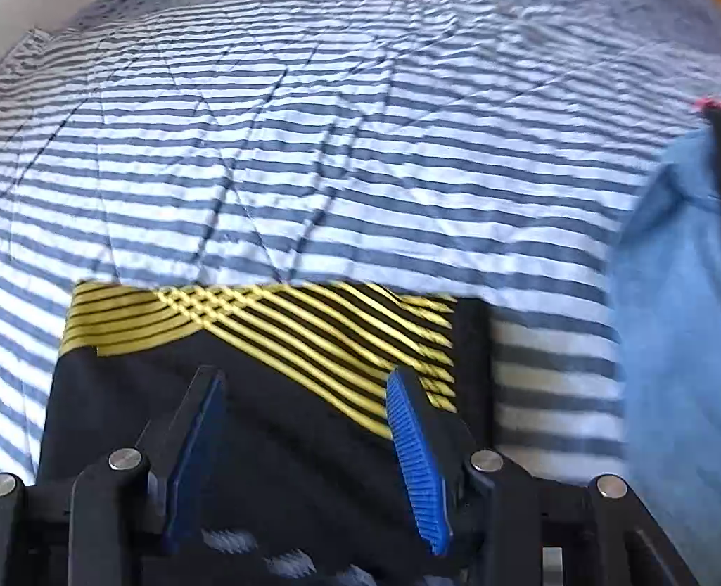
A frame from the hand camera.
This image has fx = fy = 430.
Tell me the distance from the camera to the spot at (x=89, y=369).
A. 934 millimetres
B. 200 millimetres
C. 432 millimetres
D. 2020 millimetres
B.
Find the depth of the spot at (x=226, y=252).
A. 261 millimetres
B. 174 millimetres
A.
Compare the depth of the spot at (x=622, y=103) and the spot at (x=430, y=582). Which is farther?
A. the spot at (x=430, y=582)
B. the spot at (x=622, y=103)
B.
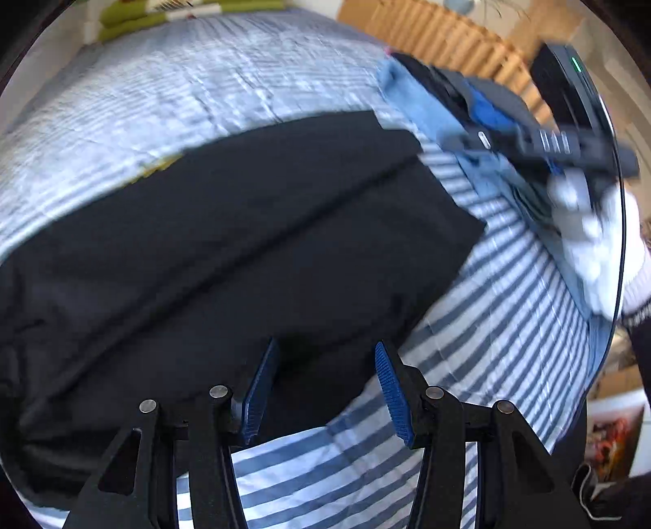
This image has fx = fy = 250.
Tell me the distance from the camera to the spot at (x=525, y=259).
A. 266 millimetres
B. 134 millimetres
A.
Find the depth of the spot at (x=498, y=294).
A. 223 millimetres
B. 109 millimetres
C. 920 millimetres
D. 453 millimetres
A.
Compare the depth of the spot at (x=305, y=85) and the spot at (x=208, y=163). Which is farther?
A. the spot at (x=208, y=163)
B. the spot at (x=305, y=85)
B.
